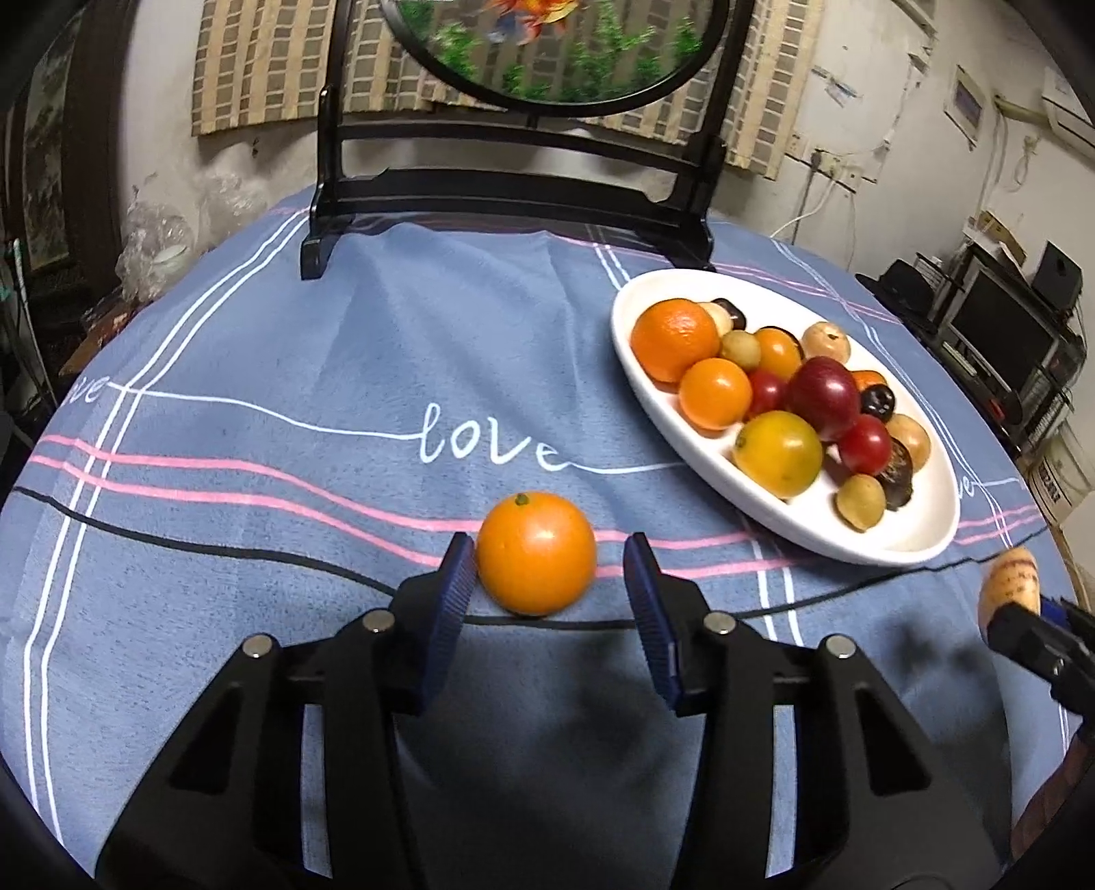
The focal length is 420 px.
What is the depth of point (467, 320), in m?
0.230
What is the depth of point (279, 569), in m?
0.110
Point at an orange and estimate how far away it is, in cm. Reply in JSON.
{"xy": [536, 553], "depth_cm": 11.3}
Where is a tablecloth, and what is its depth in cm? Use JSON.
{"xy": [273, 410], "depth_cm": 16.0}
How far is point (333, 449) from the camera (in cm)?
15.5
